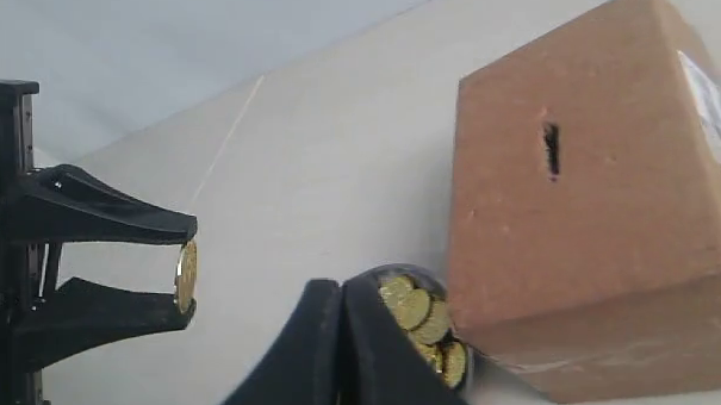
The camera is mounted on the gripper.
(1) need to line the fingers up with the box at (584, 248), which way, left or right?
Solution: right
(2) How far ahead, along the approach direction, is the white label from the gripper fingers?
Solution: around 0.185 m
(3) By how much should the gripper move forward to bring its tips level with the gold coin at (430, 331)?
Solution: around 0.257 m
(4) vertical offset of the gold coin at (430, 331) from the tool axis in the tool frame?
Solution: down by 0.196 m
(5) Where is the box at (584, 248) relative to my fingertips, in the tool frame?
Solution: right by 0.114 m / down by 0.059 m / forward by 0.135 m
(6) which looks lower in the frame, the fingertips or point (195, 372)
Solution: point (195, 372)
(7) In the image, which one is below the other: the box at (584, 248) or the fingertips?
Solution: the fingertips
